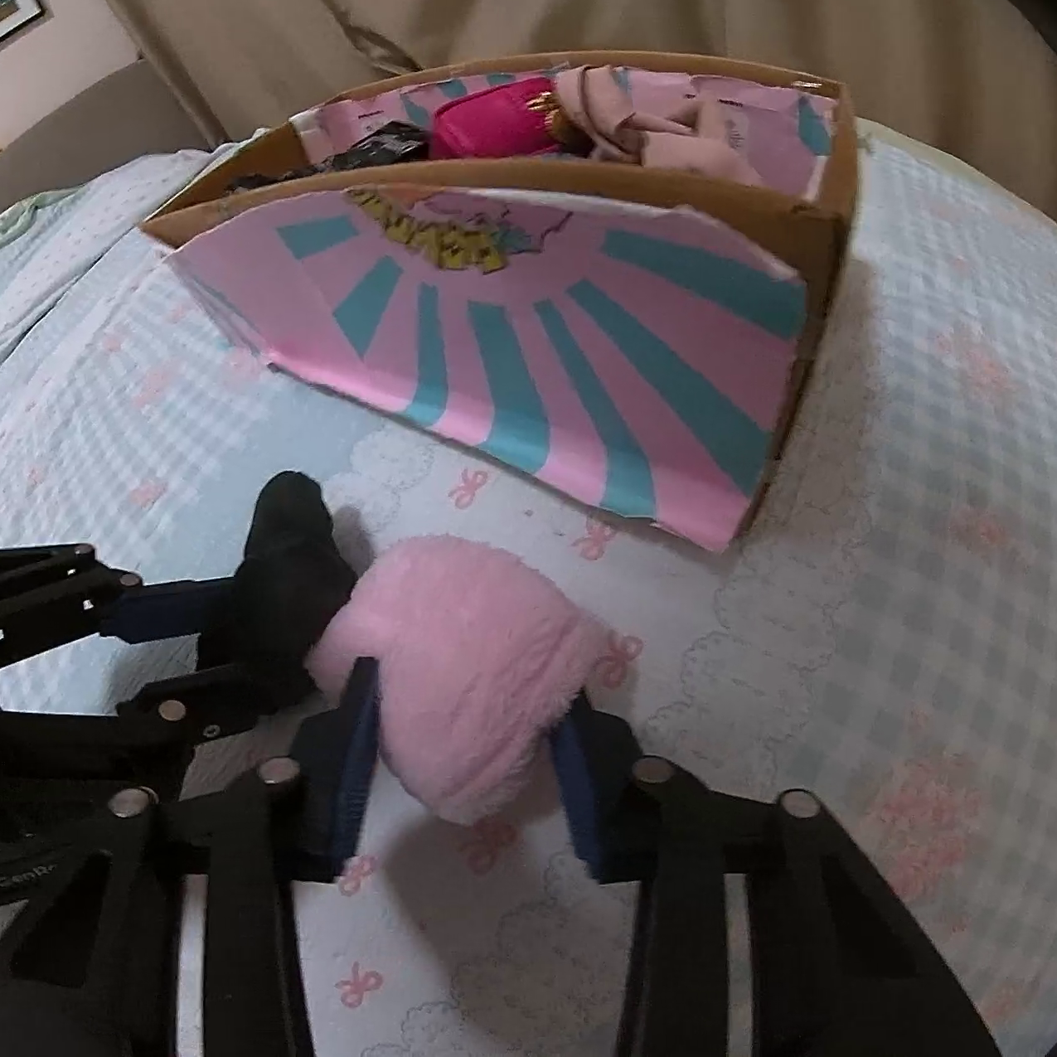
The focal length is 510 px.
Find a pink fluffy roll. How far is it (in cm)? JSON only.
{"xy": [484, 651], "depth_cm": 9.9}
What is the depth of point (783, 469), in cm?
12.4
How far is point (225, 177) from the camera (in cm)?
19.7
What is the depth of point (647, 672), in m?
0.113
